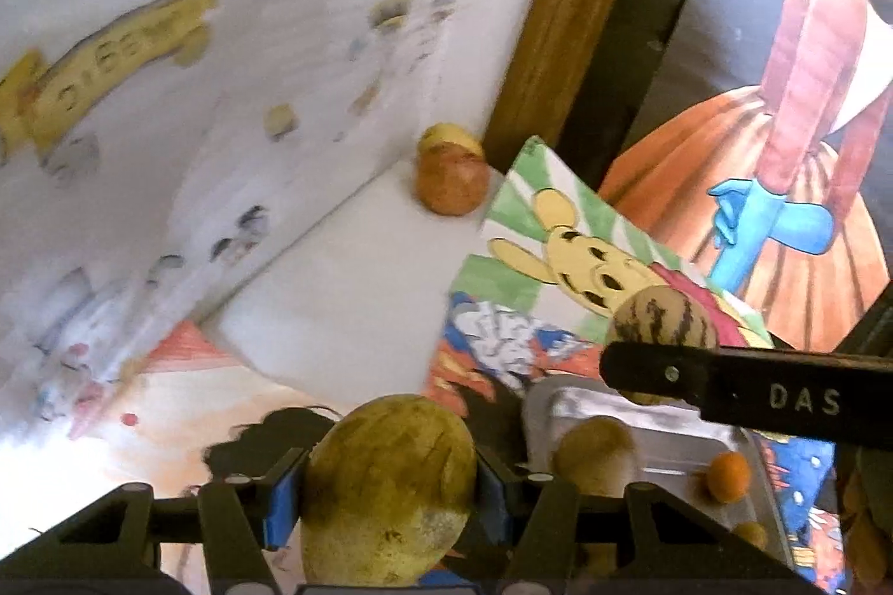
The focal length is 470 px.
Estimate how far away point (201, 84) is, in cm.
10.8
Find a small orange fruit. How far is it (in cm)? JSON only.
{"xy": [728, 478], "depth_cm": 22.3}
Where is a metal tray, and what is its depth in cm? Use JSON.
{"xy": [678, 446], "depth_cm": 26.0}
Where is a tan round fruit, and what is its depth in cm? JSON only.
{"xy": [389, 480], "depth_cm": 11.3}
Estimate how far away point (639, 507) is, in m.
0.080
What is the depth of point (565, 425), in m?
0.247
